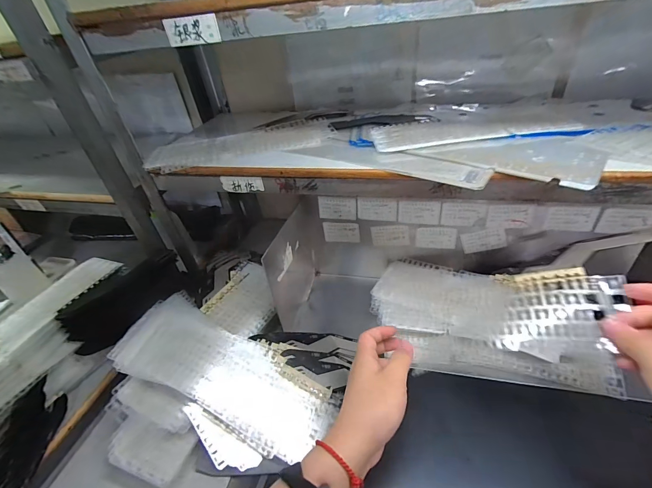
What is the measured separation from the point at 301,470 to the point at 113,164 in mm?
465

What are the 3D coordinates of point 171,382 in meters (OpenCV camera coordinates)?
(-0.177, 0.158, 0.374)

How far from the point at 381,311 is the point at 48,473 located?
0.460 m

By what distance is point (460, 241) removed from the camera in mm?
504

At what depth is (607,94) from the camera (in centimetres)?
52.0

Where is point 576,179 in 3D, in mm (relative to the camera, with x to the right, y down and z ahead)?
(232, -60, 304)

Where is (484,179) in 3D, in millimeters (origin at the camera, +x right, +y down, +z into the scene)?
(158, -65, 327)

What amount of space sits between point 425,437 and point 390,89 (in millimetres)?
540

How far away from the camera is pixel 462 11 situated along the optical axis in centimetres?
26.9

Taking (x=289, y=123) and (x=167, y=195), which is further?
(x=167, y=195)

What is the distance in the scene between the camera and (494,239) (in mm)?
489

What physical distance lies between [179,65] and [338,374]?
1.977 feet

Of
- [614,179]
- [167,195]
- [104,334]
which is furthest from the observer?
[167,195]

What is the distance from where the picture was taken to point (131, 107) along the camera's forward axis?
0.723 metres

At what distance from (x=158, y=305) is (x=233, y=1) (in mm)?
380

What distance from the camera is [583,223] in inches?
17.43

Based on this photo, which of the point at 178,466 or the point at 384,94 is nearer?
the point at 178,466

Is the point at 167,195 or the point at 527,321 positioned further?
the point at 167,195

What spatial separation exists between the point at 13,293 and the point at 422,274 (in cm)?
73.9

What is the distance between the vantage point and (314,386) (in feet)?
1.338

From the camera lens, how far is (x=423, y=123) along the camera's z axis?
44.2 cm

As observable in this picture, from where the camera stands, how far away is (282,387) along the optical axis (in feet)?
1.313

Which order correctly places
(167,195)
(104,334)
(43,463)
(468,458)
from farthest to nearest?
(167,195) → (104,334) → (43,463) → (468,458)
